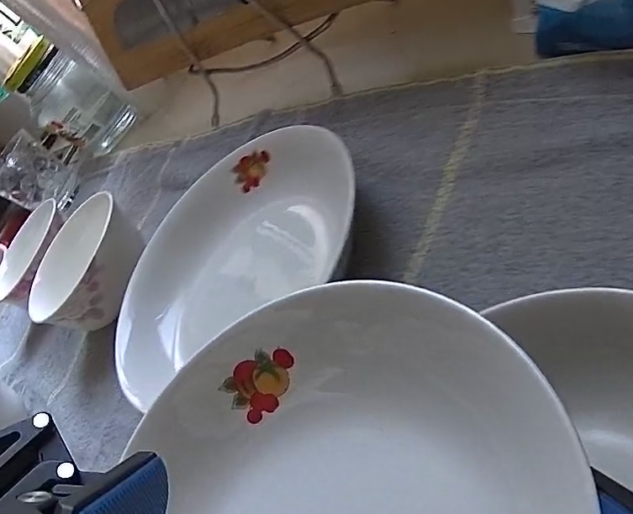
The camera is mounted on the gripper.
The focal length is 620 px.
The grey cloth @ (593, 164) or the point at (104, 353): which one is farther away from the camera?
The point at (104, 353).
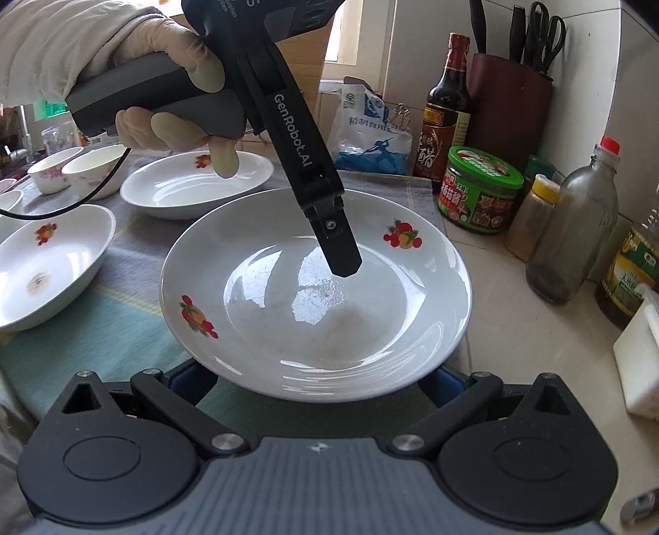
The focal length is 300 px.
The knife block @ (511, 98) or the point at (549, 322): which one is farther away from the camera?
The knife block @ (511, 98).
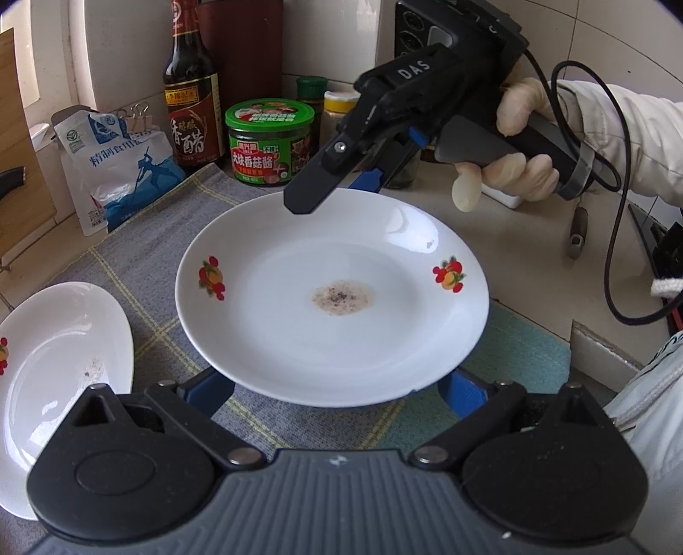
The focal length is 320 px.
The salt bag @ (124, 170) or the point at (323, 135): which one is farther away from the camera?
The point at (323, 135).
